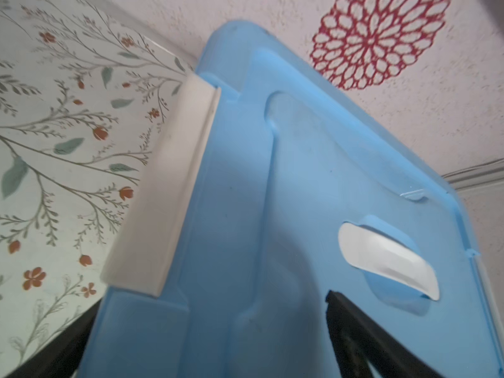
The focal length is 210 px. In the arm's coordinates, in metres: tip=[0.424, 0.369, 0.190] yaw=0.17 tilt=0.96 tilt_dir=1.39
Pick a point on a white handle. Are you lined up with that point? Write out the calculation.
White handle: at (371, 251)
Going straight down, the gripper lands at: (222, 303)
Offset right in the picture: about 0.102 m
Offset up in the picture: about 0.025 m
Picture right, in the arm's axes = (cos(yaw), sin(yaw)) = (cos(0.17), sin(0.17)) = (0.986, 0.169)
Picture up, in the arm's axes = (-sin(yaw), cos(yaw)) = (-0.169, 0.986)
Move = offset right * picture right + offset up * picture up = 0.102 * (0.986, 0.169) + 0.025 * (-0.169, 0.986) = (0.096, 0.042) m
Target = tip + move = (0.424, 0.369) + (0.096, 0.042) = (0.520, 0.411) m
Length of the move = sqrt(0.096^2 + 0.042^2) = 0.105 m
Lined up (within 0.02 m)? 0.105 >= 0.02, so no
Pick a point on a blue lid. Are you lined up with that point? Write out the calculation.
Blue lid: at (304, 167)
Going straight down, the gripper lands at: (222, 303)
Offset right in the picture: about 0.047 m
Offset up in the picture: about 0.068 m
Picture right, in the arm's axes = (cos(yaw), sin(yaw)) = (cos(0.17), sin(0.17)) = (0.986, 0.169)
Picture up, in the arm's axes = (-sin(yaw), cos(yaw)) = (-0.169, 0.986)
Move = offset right * picture right + offset up * picture up = 0.047 * (0.986, 0.169) + 0.068 * (-0.169, 0.986) = (0.035, 0.075) m
Target = tip + move = (0.424, 0.369) + (0.035, 0.075) = (0.459, 0.444) m
Length of the move = sqrt(0.035^2 + 0.075^2) = 0.083 m
Lined up (within 0.02 m)? 0.083 >= 0.02, so no
